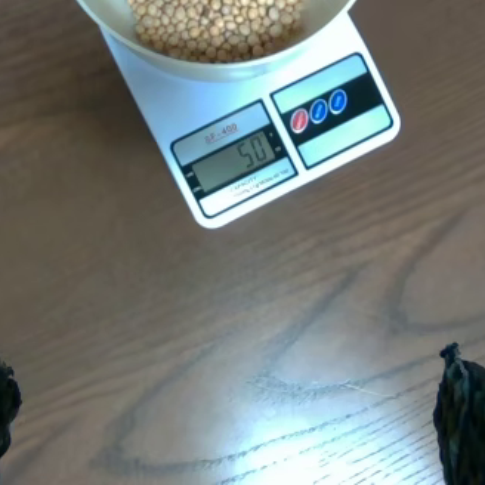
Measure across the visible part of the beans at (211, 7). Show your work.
Physical size ≈ 10.8 cm
Opposite edges: (129, 7), (306, 7)
Size in pixels = 306 − 129 = 177 px
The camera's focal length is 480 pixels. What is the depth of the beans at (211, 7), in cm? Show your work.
Distance from the camera = focal length × physical size / size in pixels = 480 × 10.8 / 177 = 29.3 cm
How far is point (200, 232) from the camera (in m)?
0.325
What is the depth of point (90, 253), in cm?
32.3
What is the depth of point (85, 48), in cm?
33.6
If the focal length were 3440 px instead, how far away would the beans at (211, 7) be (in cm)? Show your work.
Distance from the camera = focal length × physical size / size in pixels = 3440 × 10.8 / 177 = 209.9 cm
